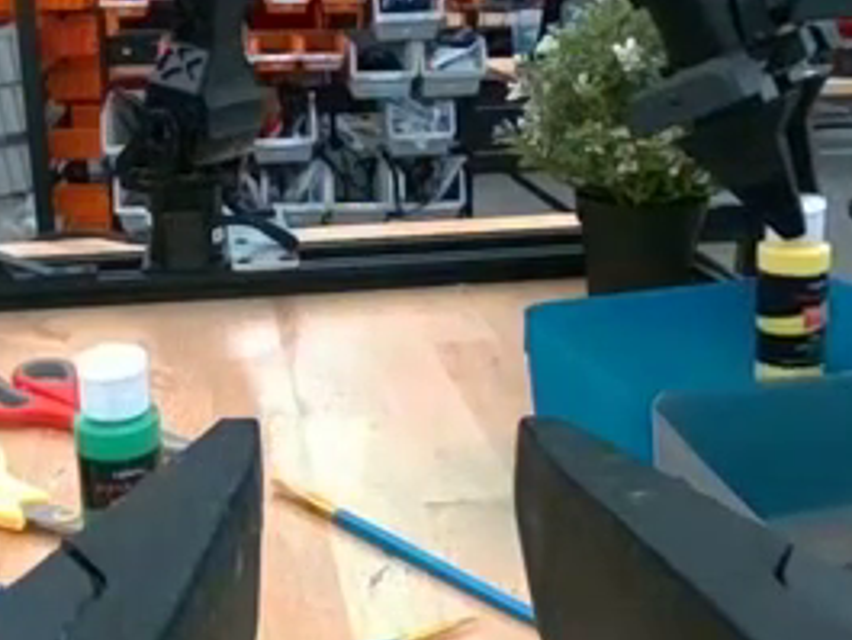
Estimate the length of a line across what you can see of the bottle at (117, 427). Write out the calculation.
Actual size ≈ 3.3 cm
Edge pixels: (75, 427), (162, 427)
Size in pixels = 162 − 75 = 87 px
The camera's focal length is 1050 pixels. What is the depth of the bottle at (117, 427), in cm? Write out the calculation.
Distance from the camera = focal length × actual size / size in pixels = 1050 × 3.3 / 87 = 39.8 cm
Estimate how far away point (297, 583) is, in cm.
42.4
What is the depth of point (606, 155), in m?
0.634
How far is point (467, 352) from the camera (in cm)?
65.4
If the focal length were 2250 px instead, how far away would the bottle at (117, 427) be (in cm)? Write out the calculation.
Distance from the camera = focal length × actual size / size in pixels = 2250 × 3.3 / 87 = 85.3 cm
